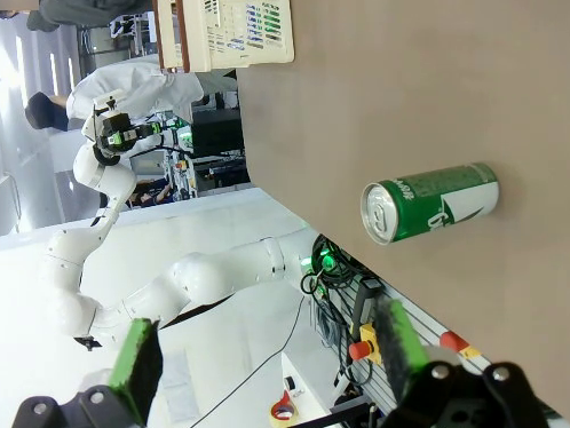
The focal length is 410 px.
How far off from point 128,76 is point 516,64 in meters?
1.77

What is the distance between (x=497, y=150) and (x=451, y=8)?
0.15 m

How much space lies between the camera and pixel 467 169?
357 millimetres

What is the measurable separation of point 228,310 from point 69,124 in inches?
51.62

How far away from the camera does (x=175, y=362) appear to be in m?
2.16

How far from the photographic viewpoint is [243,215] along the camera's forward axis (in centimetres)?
209.8

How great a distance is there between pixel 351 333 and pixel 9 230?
344.7cm

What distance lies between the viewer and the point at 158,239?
1957 mm

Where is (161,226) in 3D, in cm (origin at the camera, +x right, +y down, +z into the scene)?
(-60.0, 6.0, 194.8)

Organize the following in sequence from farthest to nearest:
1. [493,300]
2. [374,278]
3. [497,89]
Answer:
[374,278]
[493,300]
[497,89]

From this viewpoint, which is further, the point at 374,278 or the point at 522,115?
the point at 374,278

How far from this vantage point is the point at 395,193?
32.0 centimetres

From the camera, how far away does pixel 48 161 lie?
476.9 cm

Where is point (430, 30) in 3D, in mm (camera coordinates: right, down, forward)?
(158, -196, 394)

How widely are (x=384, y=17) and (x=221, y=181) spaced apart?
137.02 inches

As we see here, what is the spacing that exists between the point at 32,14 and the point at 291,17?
1.47 meters

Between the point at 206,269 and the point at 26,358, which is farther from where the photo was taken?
the point at 26,358

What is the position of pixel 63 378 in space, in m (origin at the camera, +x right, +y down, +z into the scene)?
(-1.206, 0.910, 1.907)

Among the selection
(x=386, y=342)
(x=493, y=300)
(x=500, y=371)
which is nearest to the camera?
(x=500, y=371)

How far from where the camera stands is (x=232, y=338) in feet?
7.43

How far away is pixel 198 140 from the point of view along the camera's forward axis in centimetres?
310.6

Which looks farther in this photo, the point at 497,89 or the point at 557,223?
the point at 497,89

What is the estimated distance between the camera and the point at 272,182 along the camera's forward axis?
0.98 meters
